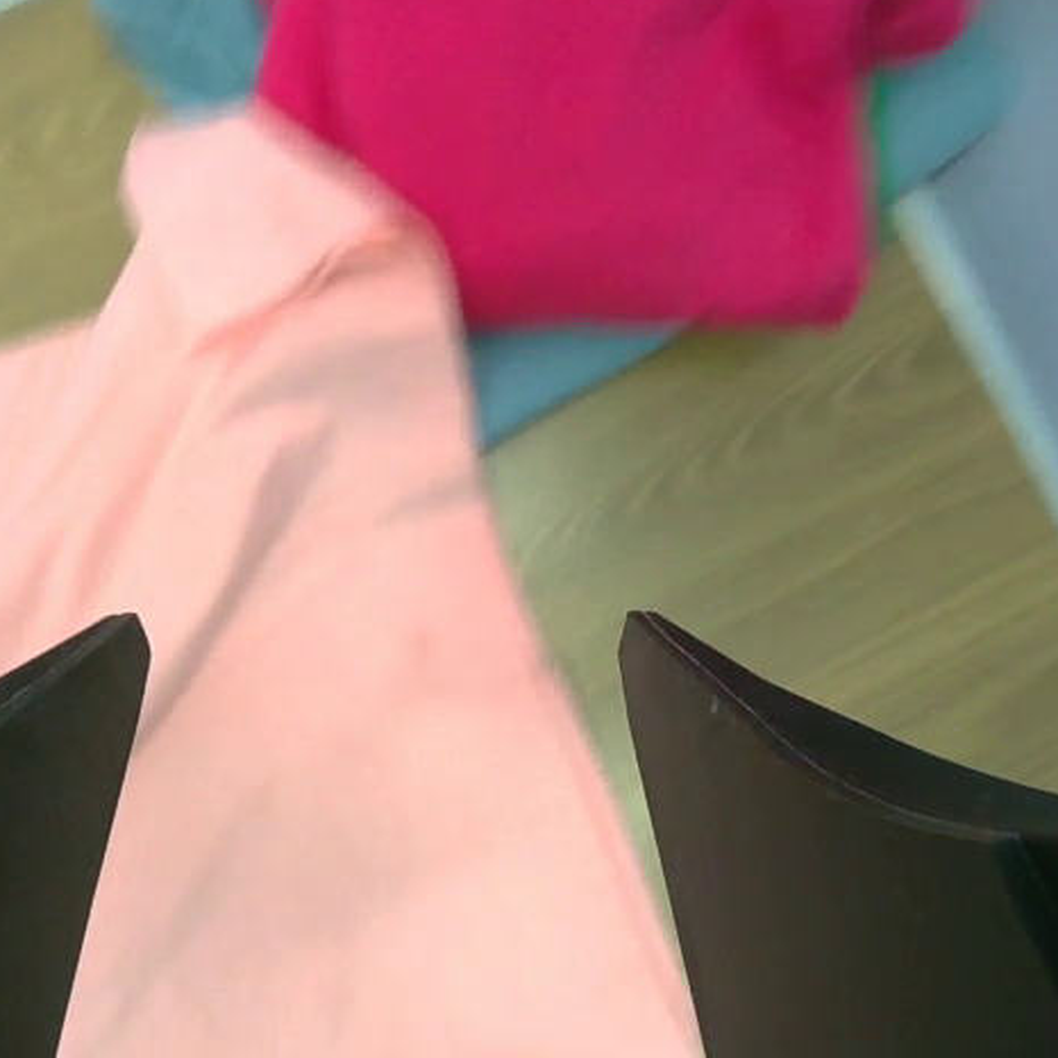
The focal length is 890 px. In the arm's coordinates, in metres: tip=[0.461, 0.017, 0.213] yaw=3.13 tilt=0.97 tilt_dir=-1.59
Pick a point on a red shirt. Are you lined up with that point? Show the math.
Red shirt: pixel (591, 128)
Where the gripper would land if lowered vertically: (394, 617)
Offset right in the image: about 0.061 m
Offset up in the image: about 0.148 m
Image right, in the arm's axes = (cos(yaw), sin(yaw)) = (cos(3.13), sin(3.13)) = (-1.000, 0.012)
Image up, in the arm's axes = (-sin(yaw), cos(yaw)) = (-0.012, -1.000)
Move = offset right * image right + offset up * image up = 0.061 * (-1.000, 0.012) + 0.148 * (-0.012, -1.000) = (-0.063, -0.147) m
Goal = tip + move = (0.461, 0.017) + (-0.063, -0.147) = (0.398, -0.130) m
Distance to move = sqrt((-0.063)^2 + (-0.147)^2) = 0.160 m
Lined up (within 0.02 m)? 0.160 >= 0.02, so no
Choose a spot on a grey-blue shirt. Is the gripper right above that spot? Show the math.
Grey-blue shirt: pixel (568, 378)
Where the gripper would land if lowered vertically: (394, 617)
Offset right in the image: about 0.064 m
Offset up in the image: about 0.087 m
Image right, in the arm's axes = (cos(yaw), sin(yaw)) = (cos(3.13), sin(3.13)) = (-1.000, 0.012)
Image up, in the arm's axes = (-sin(yaw), cos(yaw)) = (-0.012, -1.000)
Move = offset right * image right + offset up * image up = 0.064 * (-1.000, 0.012) + 0.087 * (-0.012, -1.000) = (-0.065, -0.086) m
Goal = tip + move = (0.461, 0.017) + (-0.065, -0.086) = (0.396, -0.069) m
Distance to move = sqrt((-0.065)^2 + (-0.086)^2) = 0.108 m
Lined up (within 0.02 m)? 0.108 >= 0.02, so no
